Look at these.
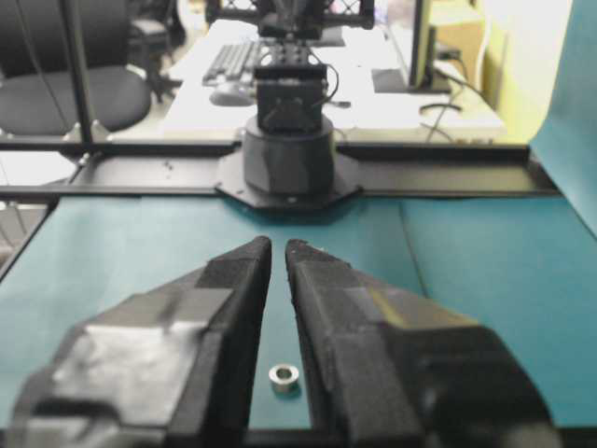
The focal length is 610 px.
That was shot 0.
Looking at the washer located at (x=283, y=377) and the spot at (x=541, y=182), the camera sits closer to the washer located at (x=283, y=377).
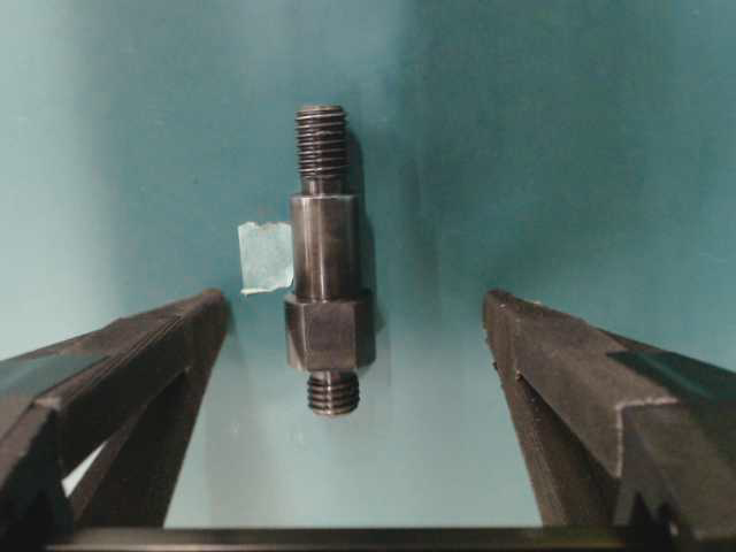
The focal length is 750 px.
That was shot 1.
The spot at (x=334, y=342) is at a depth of 14.8 centimeters.
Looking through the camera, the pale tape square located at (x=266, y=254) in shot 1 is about 16.1 centimeters away.
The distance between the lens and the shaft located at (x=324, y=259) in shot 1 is 14.7 centimeters.
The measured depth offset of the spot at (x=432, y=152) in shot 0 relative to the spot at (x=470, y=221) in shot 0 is 13.8 centimeters.
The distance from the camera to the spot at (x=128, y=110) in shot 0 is 166.1 centimeters.
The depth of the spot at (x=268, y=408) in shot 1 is 17.1 centimeters.
